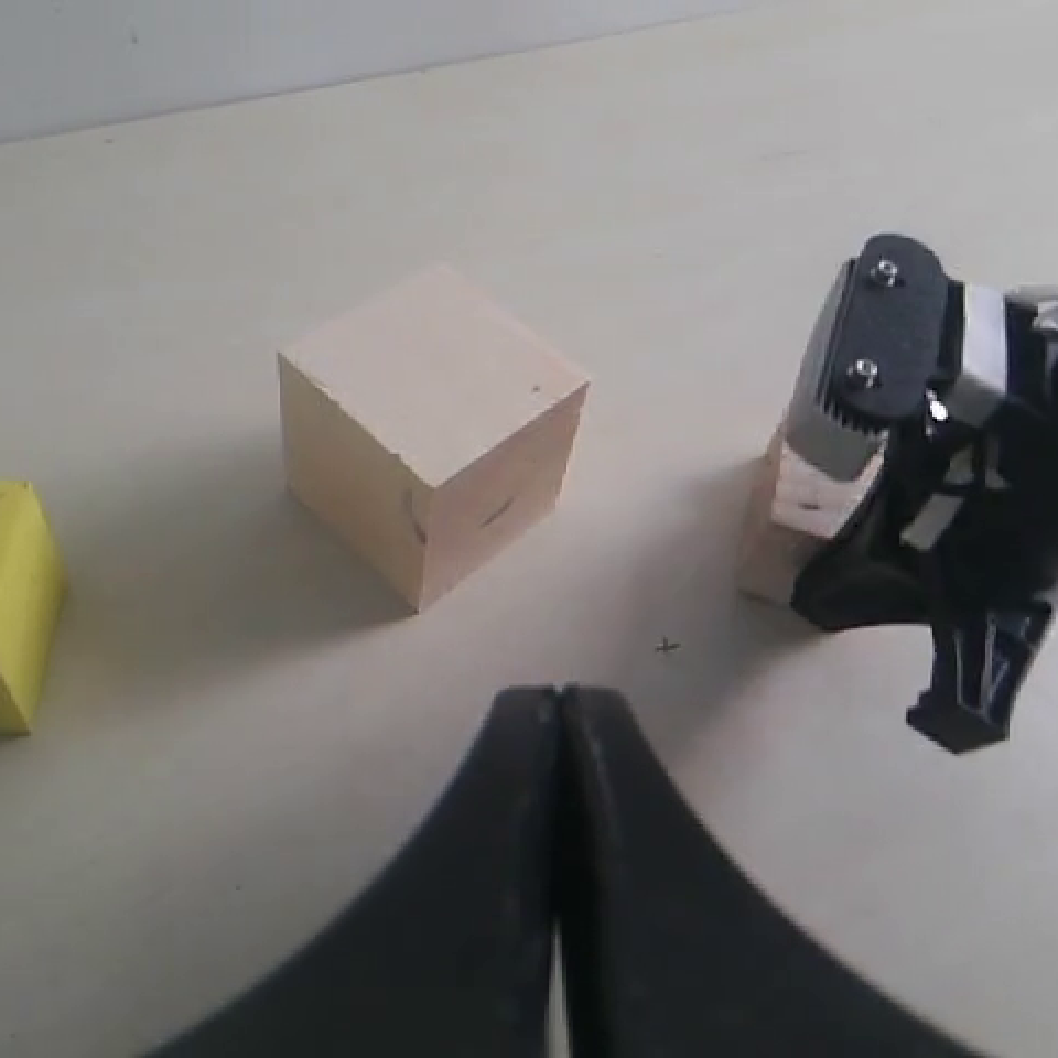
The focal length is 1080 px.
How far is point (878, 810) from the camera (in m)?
0.39
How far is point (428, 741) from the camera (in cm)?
38.1
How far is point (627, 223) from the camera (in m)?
0.58
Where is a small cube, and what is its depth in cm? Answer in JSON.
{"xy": [433, 413], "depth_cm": 37.0}
